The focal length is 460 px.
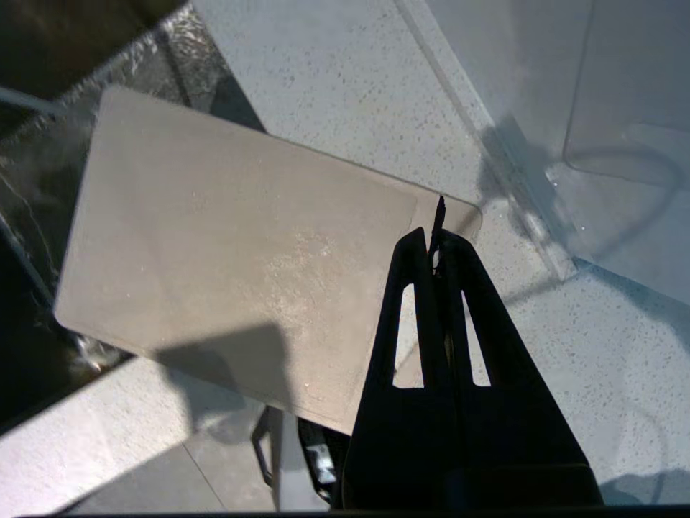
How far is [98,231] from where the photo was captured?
1.659 feet

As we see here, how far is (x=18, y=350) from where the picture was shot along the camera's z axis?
0.70 meters

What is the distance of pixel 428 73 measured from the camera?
415mm

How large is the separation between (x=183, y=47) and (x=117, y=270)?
350 mm

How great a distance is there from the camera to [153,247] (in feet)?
1.62

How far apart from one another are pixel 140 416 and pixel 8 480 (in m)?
0.17

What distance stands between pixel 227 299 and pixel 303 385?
11.8 centimetres

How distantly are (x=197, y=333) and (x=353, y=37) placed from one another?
1.091ft

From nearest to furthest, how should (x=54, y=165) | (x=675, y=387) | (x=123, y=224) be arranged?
(x=675, y=387) → (x=123, y=224) → (x=54, y=165)

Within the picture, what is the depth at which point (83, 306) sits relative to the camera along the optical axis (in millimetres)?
521

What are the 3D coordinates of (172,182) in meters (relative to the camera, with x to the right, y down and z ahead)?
(-0.172, -0.077, 0.481)

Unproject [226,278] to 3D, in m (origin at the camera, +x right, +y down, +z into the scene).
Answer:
(-0.119, 0.019, 0.482)

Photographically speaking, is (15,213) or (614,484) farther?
(15,213)

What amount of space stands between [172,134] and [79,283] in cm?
19.2

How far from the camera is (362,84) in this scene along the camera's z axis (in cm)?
43.1

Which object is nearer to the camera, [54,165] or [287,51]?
[287,51]

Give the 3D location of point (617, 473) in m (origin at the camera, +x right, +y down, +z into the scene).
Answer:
(0.262, 0.207, 0.415)

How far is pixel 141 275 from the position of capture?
0.50 m

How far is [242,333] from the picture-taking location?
1.595 ft

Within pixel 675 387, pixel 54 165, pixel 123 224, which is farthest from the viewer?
pixel 54 165

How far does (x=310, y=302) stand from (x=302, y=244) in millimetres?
59

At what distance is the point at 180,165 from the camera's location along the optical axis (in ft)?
1.56
